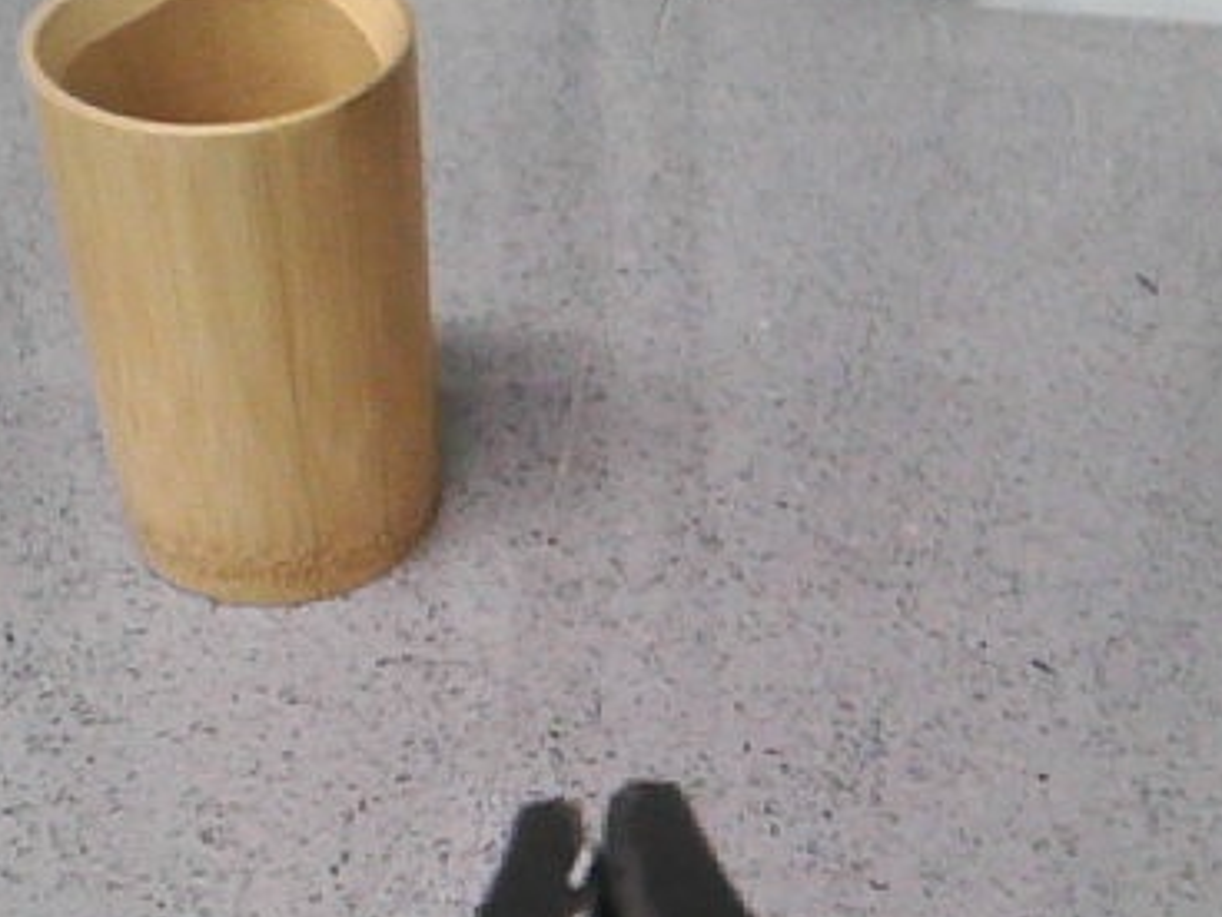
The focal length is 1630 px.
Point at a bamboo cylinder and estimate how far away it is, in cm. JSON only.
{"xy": [220, 91], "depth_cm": 37.4}
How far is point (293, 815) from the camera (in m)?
0.342
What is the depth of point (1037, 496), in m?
0.427
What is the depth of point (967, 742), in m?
0.364
